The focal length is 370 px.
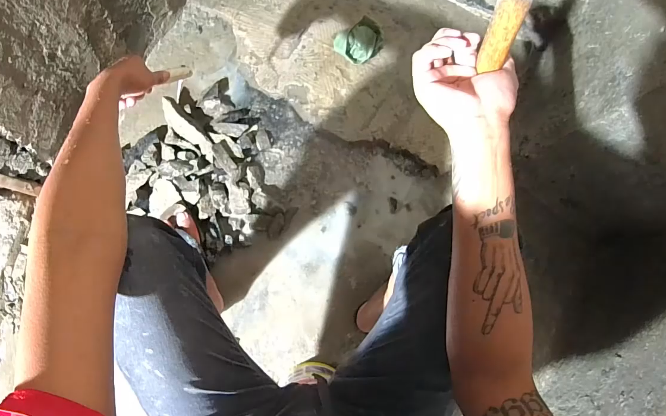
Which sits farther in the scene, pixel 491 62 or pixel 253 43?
pixel 253 43

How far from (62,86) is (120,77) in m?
0.380

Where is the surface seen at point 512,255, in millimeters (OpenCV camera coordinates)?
(163, 41, 301)

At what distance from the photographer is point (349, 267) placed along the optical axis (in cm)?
80.1

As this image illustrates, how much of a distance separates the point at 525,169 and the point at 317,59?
0.562 m

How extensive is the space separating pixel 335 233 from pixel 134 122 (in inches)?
22.31

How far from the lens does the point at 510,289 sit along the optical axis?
0.976 ft

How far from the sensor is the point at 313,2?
84.7 centimetres

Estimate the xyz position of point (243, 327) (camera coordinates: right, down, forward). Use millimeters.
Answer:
(-194, 263, 760)

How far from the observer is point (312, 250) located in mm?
800

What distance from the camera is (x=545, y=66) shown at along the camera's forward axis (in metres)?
0.781

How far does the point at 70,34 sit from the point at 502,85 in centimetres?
73.8

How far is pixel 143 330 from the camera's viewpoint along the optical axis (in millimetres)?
286

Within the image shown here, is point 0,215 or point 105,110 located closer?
point 105,110

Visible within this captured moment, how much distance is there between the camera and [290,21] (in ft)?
2.749

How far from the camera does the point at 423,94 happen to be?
32.8 centimetres

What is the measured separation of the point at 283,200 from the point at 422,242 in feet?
1.481

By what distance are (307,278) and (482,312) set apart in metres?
0.527

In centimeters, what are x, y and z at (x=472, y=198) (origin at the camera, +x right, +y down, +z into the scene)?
(12.1, -0.9, 30.1)

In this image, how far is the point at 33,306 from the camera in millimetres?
172

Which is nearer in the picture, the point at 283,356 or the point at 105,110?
the point at 105,110
